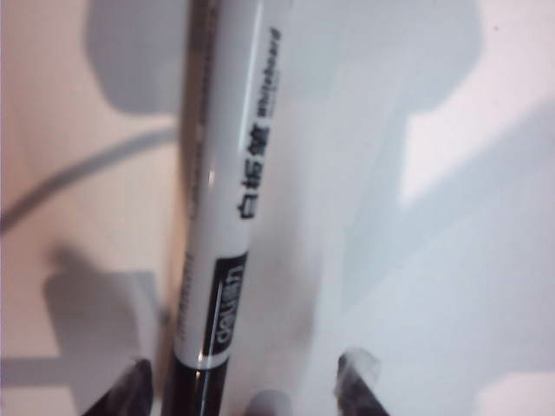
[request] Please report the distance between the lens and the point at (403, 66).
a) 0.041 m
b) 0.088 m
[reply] b
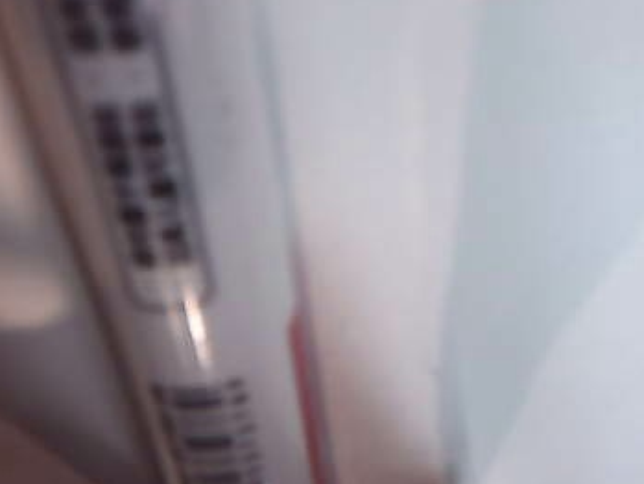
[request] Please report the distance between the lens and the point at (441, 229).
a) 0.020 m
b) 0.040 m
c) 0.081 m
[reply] c
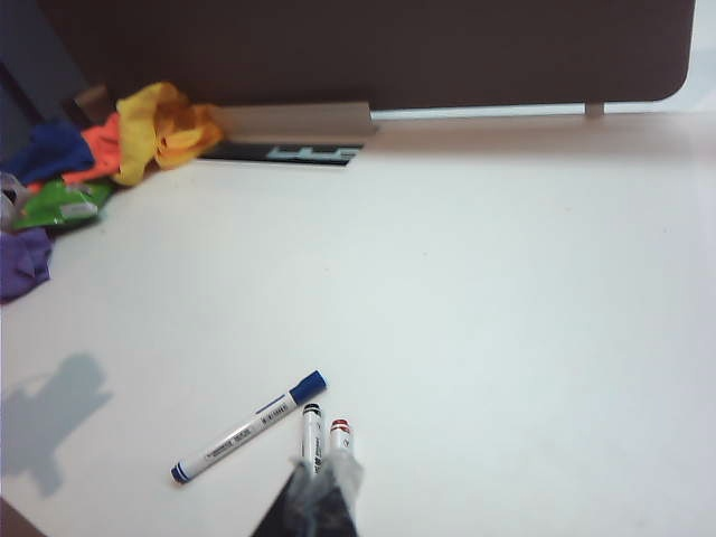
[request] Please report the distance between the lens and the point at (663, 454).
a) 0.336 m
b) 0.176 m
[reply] a
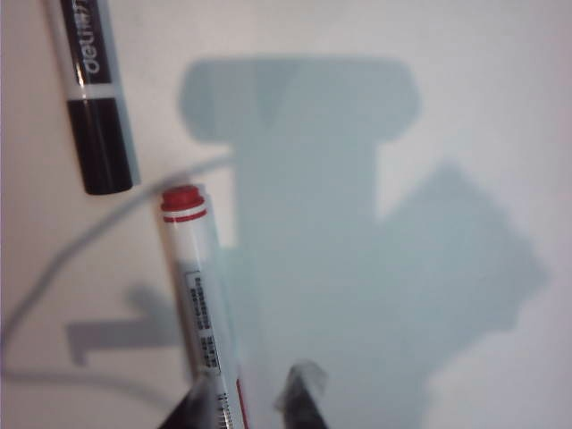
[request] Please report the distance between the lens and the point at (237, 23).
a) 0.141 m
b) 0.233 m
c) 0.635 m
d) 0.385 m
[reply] a
